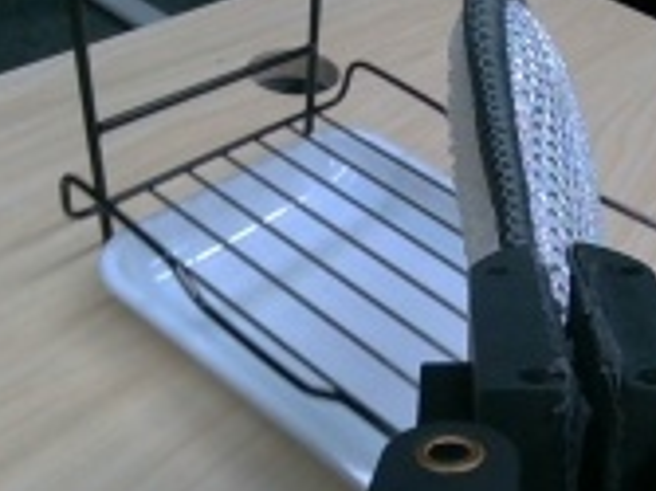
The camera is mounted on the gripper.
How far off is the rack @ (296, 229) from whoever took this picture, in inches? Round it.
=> 15 in.
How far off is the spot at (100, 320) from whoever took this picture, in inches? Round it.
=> 13 in.
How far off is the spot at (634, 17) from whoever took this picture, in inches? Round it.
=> 22 in.
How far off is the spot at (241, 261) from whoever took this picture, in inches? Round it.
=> 14 in.
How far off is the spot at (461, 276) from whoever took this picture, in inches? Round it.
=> 14 in.
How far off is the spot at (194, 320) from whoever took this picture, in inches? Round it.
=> 12 in.
